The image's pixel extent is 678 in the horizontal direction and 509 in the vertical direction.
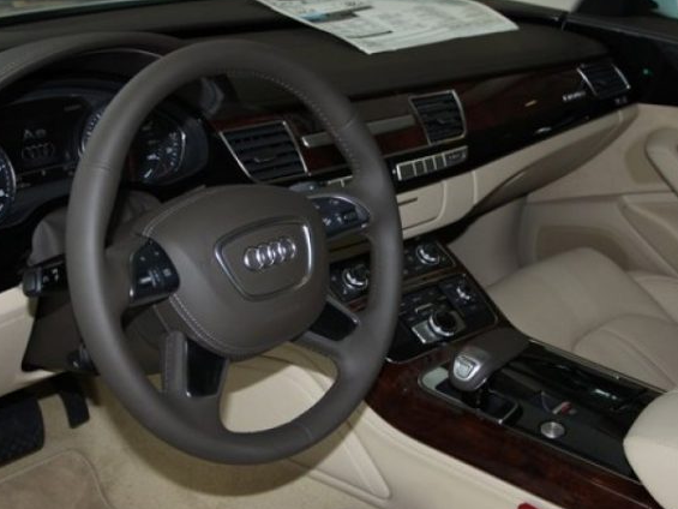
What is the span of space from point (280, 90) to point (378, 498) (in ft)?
2.58

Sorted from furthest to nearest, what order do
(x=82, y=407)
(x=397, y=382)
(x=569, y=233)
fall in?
(x=569, y=233) > (x=82, y=407) > (x=397, y=382)

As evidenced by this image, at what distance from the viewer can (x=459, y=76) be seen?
2.16 m

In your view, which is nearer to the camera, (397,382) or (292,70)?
(292,70)

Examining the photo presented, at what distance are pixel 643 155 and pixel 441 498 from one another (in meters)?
1.30

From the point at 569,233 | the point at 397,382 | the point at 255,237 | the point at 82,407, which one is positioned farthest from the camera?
the point at 569,233

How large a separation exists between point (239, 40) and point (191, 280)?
31 centimetres

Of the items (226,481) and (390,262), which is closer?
(390,262)

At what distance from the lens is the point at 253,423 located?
202cm

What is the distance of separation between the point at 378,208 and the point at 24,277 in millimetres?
509

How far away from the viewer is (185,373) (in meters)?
1.28

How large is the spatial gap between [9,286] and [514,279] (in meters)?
1.18

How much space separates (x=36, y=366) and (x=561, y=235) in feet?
5.37

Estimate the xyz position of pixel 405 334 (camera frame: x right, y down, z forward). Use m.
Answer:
(0.12, 0.15, 1.90)

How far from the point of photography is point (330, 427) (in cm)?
138

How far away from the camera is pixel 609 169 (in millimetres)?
2723

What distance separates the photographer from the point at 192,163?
64.0 inches

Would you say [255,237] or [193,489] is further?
[193,489]

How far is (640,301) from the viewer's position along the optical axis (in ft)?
7.32

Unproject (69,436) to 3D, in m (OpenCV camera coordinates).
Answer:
(-0.60, 0.40, 2.17)

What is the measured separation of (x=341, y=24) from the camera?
7.13 feet

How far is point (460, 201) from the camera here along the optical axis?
219 cm

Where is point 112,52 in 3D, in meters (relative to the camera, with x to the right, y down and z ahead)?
(-0.32, -0.29, 1.42)
